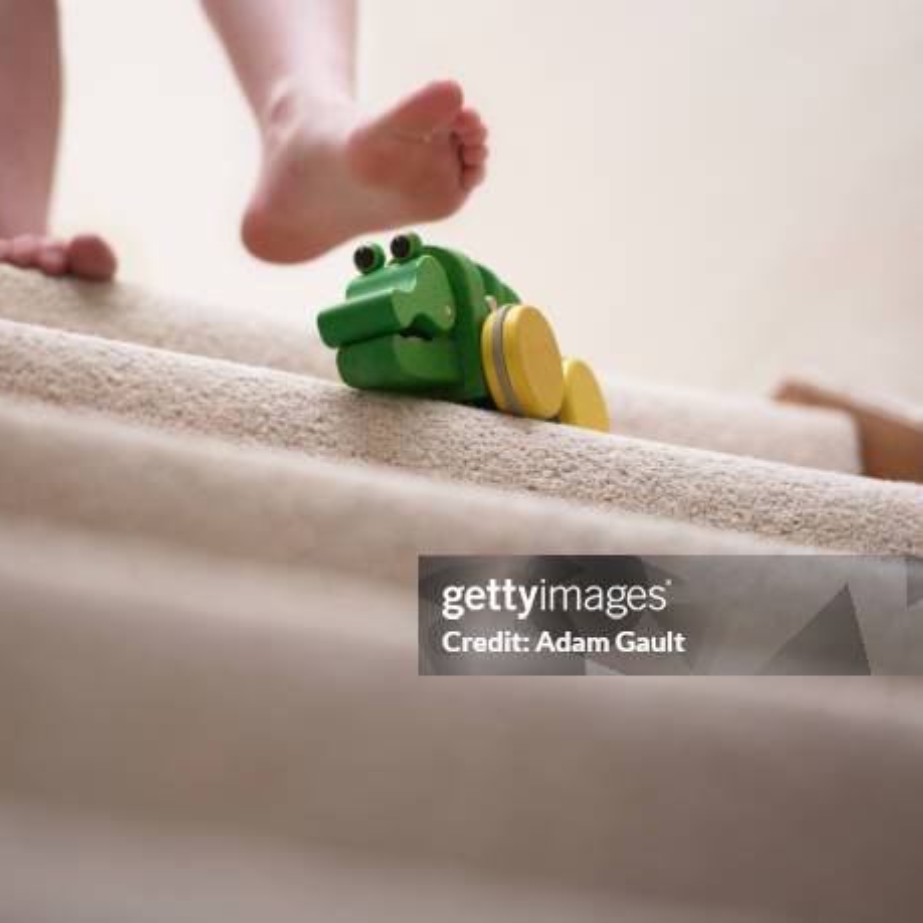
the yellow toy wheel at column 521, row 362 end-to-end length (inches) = 2.5
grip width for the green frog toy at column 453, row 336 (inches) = 2.9
